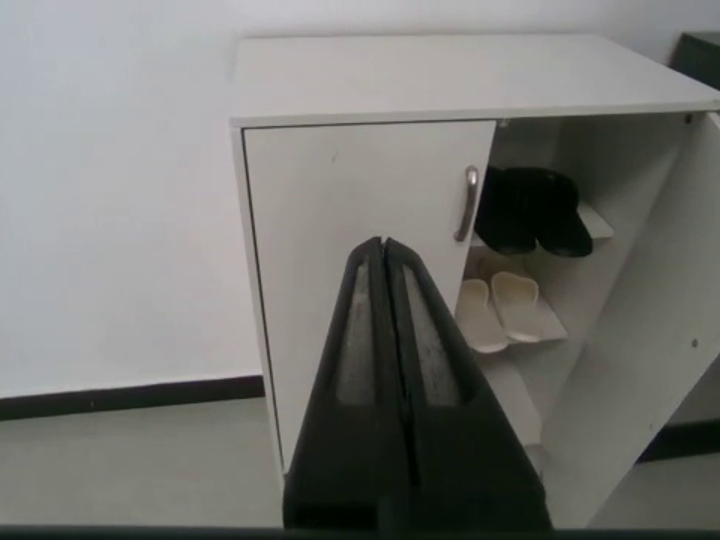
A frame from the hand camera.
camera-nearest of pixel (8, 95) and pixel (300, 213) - pixel (300, 213)
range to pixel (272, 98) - 52.1 centimetres
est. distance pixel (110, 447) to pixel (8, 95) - 72.1 centimetres
